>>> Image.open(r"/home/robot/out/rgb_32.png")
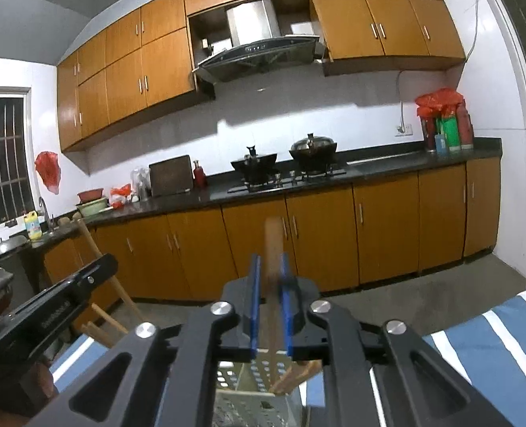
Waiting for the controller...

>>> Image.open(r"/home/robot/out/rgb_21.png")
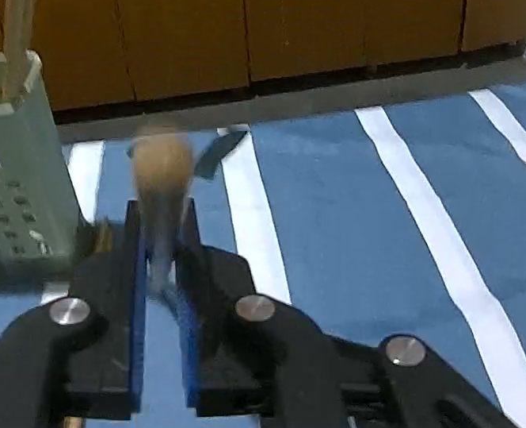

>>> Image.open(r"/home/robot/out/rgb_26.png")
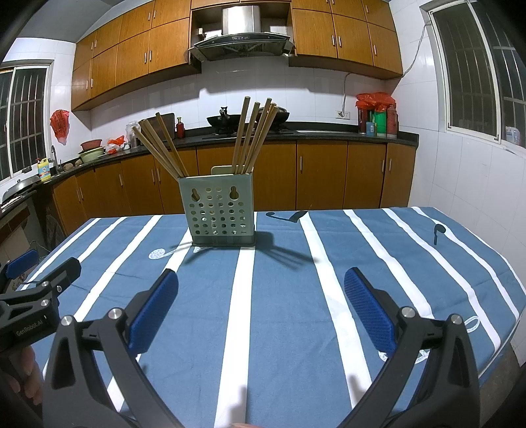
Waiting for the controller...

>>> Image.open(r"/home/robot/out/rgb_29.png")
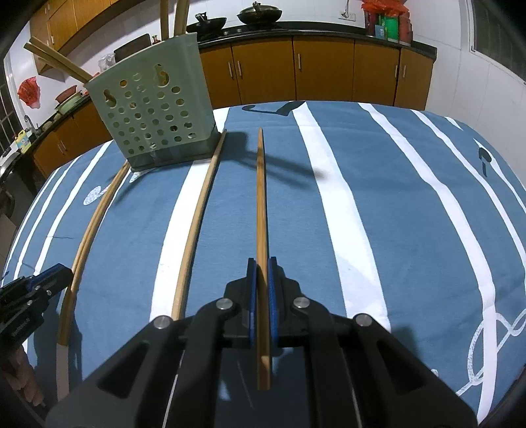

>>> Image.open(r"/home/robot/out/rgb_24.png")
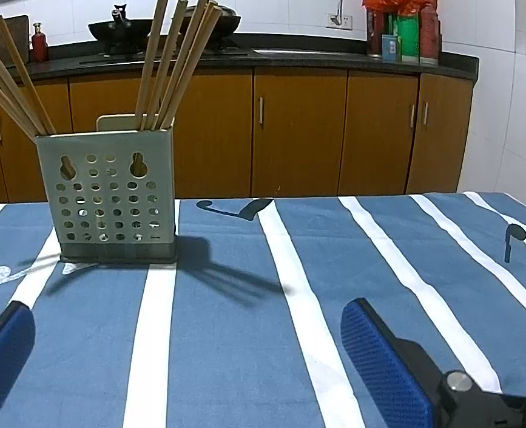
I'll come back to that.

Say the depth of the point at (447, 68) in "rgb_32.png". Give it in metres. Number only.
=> 1.32
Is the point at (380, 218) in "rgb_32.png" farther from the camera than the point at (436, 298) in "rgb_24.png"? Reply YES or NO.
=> YES
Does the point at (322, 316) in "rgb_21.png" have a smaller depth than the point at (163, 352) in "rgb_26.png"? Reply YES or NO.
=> NO
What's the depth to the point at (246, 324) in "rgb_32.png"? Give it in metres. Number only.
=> 0.08
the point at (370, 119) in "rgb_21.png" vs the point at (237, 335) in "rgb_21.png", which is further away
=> point at (370, 119) in "rgb_21.png"
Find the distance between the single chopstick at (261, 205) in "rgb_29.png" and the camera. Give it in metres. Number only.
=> 0.16
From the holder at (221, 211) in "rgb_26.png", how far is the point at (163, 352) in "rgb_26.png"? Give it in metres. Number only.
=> 0.25
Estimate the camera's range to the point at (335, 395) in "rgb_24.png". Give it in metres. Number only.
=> 0.24
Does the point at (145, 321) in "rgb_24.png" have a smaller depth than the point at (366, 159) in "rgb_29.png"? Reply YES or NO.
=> NO
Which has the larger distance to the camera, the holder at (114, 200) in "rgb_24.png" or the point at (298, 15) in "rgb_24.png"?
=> point at (298, 15) in "rgb_24.png"
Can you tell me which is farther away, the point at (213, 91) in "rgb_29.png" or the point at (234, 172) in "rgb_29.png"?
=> point at (213, 91) in "rgb_29.png"
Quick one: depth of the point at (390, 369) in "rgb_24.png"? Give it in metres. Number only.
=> 0.09
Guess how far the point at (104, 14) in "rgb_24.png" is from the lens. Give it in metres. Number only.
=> 1.65
